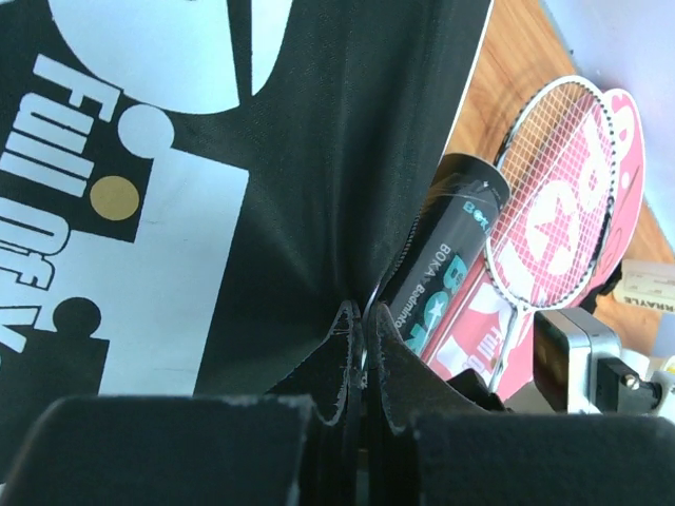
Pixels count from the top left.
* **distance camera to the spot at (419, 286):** 32.3 cm.
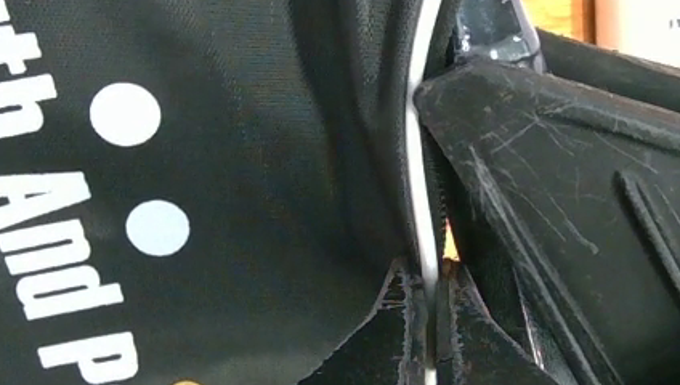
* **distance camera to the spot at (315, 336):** 15.4 cm.
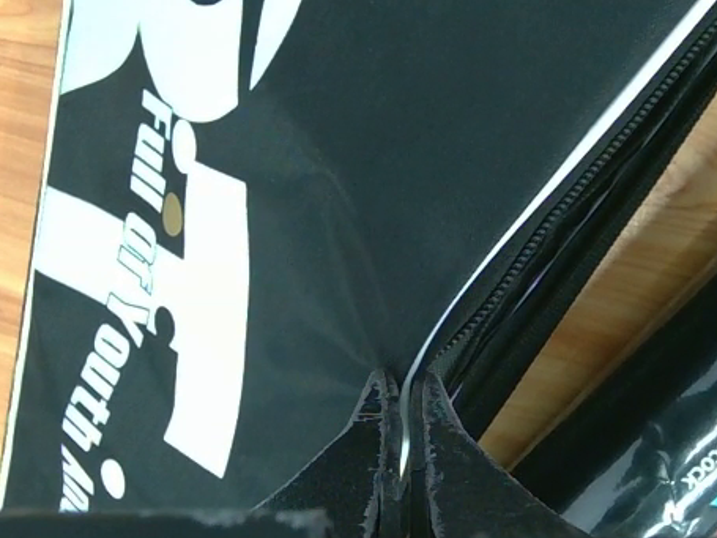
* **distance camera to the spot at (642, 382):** 21.3 cm.
